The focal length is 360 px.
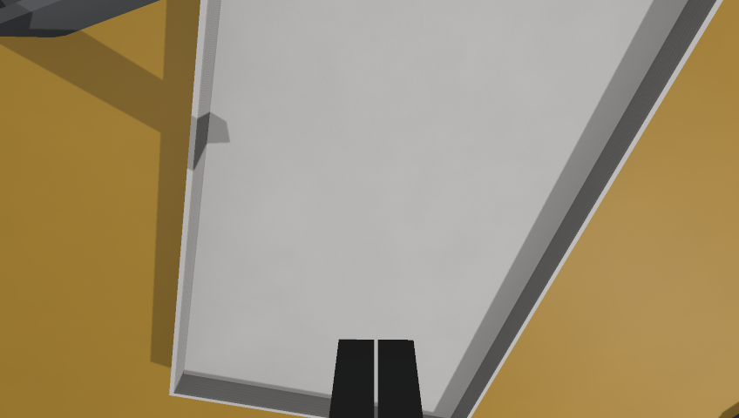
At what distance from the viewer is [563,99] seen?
16.7cm

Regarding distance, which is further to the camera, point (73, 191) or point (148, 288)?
point (148, 288)

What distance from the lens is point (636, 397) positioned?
0.858 ft

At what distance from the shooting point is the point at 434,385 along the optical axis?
246 millimetres

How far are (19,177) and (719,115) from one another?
13.72 inches

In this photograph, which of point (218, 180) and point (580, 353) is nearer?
point (218, 180)

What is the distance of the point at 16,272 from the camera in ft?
0.66

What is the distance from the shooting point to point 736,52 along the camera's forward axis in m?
0.16

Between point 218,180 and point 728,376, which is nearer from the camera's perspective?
point 218,180

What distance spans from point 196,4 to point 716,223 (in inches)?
11.37

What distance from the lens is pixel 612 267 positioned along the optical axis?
0.696 ft

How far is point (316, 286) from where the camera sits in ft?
0.68

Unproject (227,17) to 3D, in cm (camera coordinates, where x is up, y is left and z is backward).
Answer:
(8.0, 6.0, -14.9)

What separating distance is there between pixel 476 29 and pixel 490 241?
0.354 ft

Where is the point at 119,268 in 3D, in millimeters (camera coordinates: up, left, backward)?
(-34, 142, -203)

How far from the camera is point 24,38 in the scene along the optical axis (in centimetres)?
15.3

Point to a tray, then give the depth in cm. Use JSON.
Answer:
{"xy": [399, 180], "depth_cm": 18.2}

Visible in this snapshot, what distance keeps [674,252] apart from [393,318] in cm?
16.9
